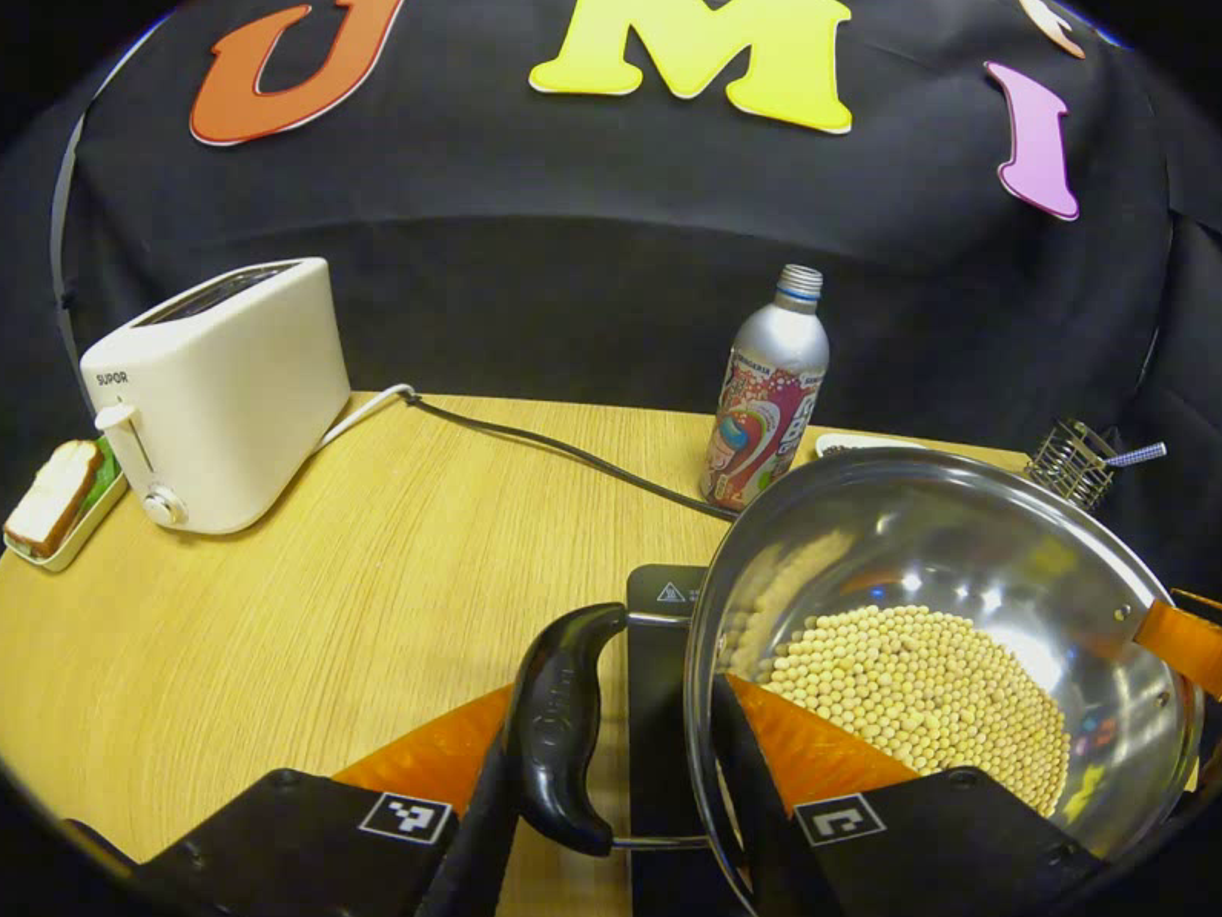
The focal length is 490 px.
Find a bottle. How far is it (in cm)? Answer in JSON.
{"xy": [766, 387], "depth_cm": 27.3}
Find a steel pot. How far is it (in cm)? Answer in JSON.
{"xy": [935, 550], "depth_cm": 23.6}
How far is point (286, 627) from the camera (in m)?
0.21
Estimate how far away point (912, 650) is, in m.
0.21
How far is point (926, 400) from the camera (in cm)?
56.2
